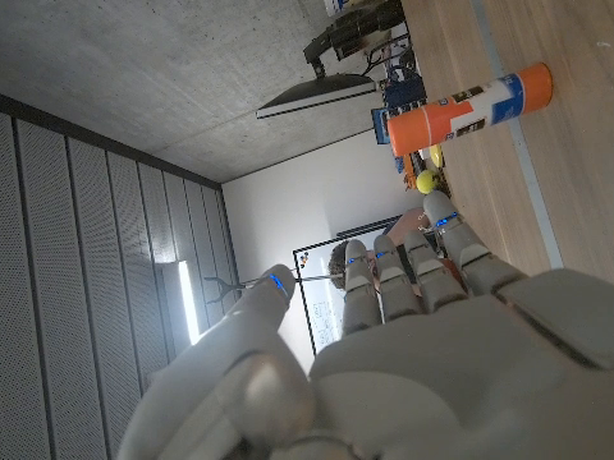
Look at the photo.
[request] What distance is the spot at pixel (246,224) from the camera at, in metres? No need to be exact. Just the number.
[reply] 2.63
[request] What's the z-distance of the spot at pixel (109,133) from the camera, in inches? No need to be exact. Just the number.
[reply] 68
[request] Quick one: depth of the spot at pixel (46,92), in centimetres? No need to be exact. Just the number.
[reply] 137
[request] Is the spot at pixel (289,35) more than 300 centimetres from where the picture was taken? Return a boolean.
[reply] false
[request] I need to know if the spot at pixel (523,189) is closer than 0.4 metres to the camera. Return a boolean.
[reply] true
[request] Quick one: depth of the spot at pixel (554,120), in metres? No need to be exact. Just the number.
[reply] 0.18
